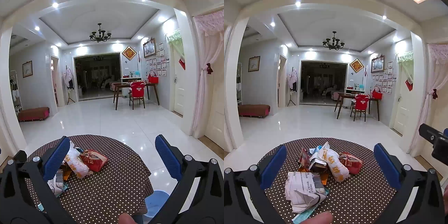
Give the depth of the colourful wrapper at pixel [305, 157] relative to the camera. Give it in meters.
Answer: 0.34 m, roughly.
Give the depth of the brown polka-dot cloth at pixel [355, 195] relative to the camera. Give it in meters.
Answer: 0.26 m, roughly.
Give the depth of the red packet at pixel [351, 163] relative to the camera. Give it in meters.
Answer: 0.36 m, roughly.
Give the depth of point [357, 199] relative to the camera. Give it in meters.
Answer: 0.24 m, roughly.
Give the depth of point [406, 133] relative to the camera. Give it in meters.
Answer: 1.77 m, roughly.
